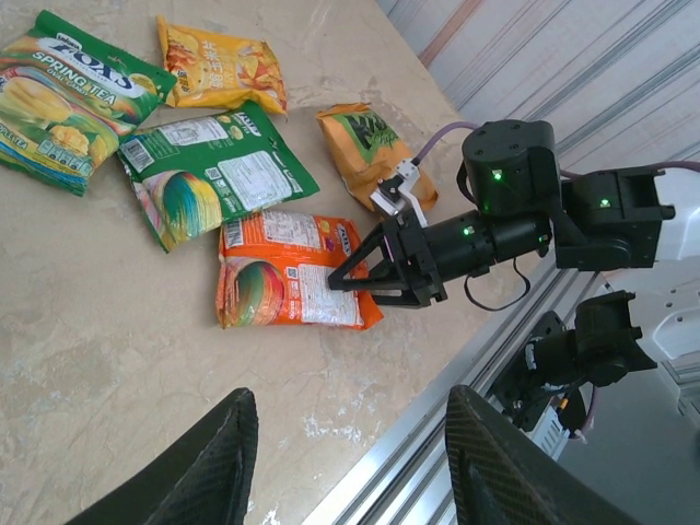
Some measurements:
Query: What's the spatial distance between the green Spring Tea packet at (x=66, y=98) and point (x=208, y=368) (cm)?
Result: Roughly 26.0 centimetres.
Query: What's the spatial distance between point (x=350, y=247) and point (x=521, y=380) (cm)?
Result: Roughly 27.9 centimetres.
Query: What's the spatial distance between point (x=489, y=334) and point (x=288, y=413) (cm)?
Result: Roughly 30.0 centimetres.
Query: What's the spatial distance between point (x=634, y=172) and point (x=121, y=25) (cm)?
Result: Roughly 52.9 centimetres.
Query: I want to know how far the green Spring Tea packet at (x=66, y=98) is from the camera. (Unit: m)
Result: Roughly 0.361 metres from the viewpoint.
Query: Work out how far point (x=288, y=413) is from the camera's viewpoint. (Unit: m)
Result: About 0.376 metres.
